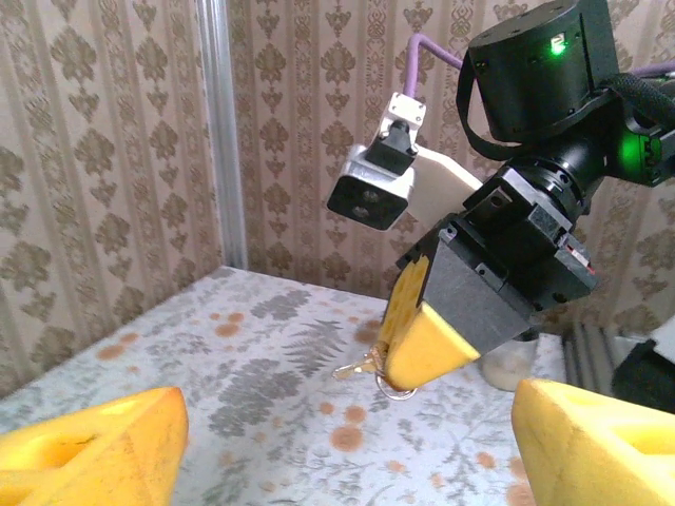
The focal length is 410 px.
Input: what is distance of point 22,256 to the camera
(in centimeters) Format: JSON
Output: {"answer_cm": 56.0}
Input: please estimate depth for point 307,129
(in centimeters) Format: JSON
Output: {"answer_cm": 81.2}
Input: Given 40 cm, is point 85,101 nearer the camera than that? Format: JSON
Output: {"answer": false}
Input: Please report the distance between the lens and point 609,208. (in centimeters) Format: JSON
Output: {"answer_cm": 64.9}
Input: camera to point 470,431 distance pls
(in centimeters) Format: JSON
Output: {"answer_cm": 50.9}
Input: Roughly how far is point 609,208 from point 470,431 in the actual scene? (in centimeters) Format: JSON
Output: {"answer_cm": 42.1}
